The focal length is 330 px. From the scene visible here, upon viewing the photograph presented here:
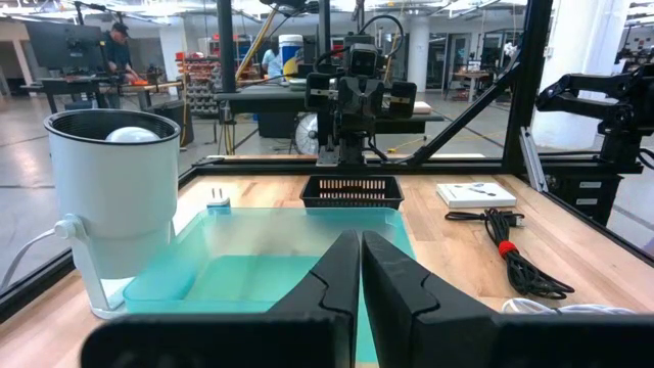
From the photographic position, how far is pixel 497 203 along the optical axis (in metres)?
0.587

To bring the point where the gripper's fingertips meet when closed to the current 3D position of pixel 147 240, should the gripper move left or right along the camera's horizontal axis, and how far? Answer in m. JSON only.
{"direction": "left", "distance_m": 0.197}

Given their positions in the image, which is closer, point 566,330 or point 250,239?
point 566,330

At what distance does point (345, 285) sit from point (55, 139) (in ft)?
1.063

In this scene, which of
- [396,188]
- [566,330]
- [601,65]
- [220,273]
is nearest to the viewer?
[566,330]

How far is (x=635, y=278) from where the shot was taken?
0.395 metres

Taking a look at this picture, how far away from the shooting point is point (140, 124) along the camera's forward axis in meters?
0.351

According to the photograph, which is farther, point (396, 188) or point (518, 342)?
point (396, 188)

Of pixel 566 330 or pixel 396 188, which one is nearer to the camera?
pixel 566 330

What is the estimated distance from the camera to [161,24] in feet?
11.904

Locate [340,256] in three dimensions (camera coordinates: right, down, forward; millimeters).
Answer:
(3, 18, 84)

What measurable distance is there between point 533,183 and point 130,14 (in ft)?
14.206

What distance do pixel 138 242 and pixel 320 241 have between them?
21.5 cm

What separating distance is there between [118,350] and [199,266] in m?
0.408

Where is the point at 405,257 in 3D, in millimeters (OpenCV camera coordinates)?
(19, 18, 84)

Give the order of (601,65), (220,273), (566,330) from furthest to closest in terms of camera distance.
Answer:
(601,65) → (220,273) → (566,330)

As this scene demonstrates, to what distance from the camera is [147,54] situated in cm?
372.8

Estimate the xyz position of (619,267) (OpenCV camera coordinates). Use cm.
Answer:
(36.7, 10.2, 41.5)

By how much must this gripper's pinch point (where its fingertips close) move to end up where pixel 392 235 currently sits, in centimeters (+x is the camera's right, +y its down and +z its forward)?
(6.9, 4.2, 30.6)

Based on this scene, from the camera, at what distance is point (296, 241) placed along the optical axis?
44.8 cm

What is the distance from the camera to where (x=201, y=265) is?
0.416 meters

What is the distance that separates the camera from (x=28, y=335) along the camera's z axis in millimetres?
320

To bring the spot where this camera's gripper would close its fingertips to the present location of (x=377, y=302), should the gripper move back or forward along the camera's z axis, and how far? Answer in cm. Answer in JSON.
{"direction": "back", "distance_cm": 2.8}

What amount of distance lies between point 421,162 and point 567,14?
3378mm

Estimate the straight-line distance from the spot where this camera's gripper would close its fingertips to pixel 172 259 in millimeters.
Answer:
306

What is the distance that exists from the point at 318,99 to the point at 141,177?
1.055ft

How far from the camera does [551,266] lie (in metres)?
0.423
